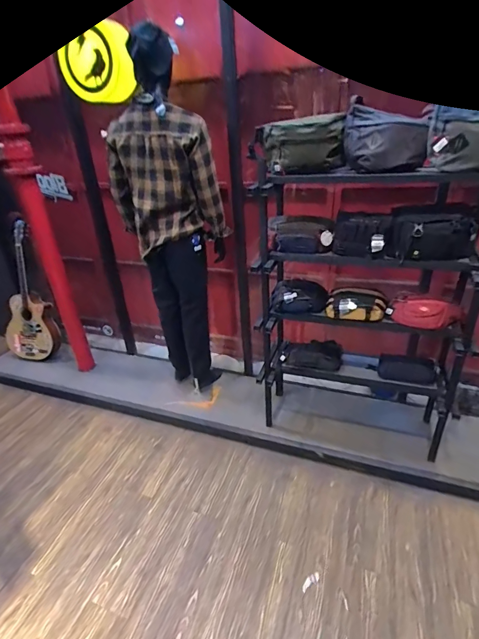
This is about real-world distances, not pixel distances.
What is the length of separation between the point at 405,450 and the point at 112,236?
2.097 m

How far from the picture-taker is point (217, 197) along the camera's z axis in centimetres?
169.6

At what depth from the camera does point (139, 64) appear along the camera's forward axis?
4.733 feet

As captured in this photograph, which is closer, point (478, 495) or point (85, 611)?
point (85, 611)

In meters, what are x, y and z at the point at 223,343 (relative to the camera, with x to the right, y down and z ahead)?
(-0.126, 0.189, 2.805)

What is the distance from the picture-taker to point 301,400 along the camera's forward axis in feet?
6.889

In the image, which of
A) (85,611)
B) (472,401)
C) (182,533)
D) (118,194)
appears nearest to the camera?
(85,611)

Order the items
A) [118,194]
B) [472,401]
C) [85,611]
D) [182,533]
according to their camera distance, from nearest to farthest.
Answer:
[85,611], [182,533], [118,194], [472,401]

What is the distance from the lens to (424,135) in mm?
1202

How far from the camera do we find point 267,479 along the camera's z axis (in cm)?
179.7

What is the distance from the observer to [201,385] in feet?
7.468

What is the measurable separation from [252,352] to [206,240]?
2.623 ft

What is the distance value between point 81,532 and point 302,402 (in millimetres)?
1265

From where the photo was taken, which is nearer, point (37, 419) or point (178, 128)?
point (178, 128)

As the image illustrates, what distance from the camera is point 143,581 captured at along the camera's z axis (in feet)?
4.642

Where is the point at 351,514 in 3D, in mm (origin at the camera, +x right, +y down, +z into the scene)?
(496, 866, 1605)

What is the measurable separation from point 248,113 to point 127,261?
4.156 ft

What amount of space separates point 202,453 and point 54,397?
1230mm

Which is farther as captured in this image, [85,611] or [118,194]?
[118,194]

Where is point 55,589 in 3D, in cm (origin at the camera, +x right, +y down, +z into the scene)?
(-71.9, 105.6, 141.1)

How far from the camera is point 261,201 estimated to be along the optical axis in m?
1.462

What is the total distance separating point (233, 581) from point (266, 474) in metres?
0.503

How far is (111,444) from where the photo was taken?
201.5 cm
